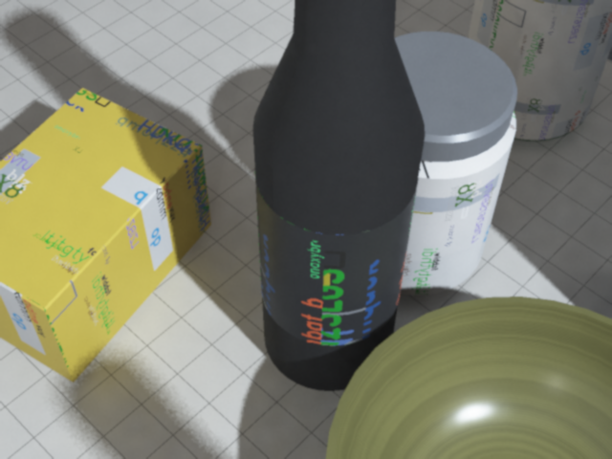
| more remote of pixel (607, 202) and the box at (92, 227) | Pixel (607, 202). |
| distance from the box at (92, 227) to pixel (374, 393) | 13.8 centimeters. |
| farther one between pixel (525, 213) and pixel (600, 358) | Pixel (525, 213). |
